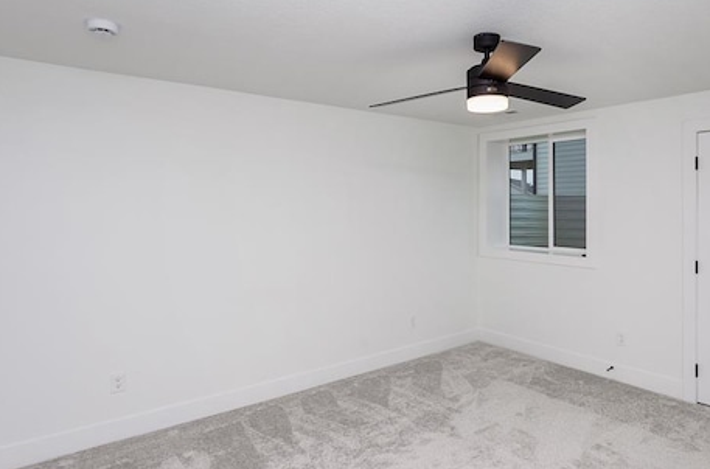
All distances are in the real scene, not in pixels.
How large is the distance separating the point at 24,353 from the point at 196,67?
199 centimetres

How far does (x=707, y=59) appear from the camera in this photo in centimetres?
279

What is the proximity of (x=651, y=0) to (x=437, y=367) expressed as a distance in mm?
3481

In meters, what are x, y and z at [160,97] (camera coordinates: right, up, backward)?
(-1.29, 0.92, -3.60)

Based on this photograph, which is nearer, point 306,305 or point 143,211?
point 143,211

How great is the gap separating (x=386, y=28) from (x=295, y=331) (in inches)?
103

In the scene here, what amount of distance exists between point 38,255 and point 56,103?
92cm

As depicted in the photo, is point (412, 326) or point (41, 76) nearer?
point (41, 76)

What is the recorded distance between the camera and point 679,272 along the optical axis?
3732 millimetres

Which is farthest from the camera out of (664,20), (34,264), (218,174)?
(218,174)

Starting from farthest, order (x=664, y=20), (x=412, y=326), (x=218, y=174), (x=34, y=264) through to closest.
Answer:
(x=412, y=326), (x=218, y=174), (x=34, y=264), (x=664, y=20)

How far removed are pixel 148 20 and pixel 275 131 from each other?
1666 mm

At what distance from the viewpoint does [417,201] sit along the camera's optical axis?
5.02m

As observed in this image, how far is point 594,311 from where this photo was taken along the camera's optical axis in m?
4.34

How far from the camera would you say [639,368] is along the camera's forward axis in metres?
3.99

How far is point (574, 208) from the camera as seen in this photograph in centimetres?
472

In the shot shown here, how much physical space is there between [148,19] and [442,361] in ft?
12.2

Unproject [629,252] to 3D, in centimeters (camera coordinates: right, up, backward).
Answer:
(233, -15, -407)

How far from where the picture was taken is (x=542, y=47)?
8.69 feet

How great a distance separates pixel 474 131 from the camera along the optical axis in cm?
540

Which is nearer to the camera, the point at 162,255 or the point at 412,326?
the point at 162,255

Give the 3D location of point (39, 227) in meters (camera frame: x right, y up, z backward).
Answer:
(-1.86, 0.04, -3.22)

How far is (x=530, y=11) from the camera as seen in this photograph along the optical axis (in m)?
2.18
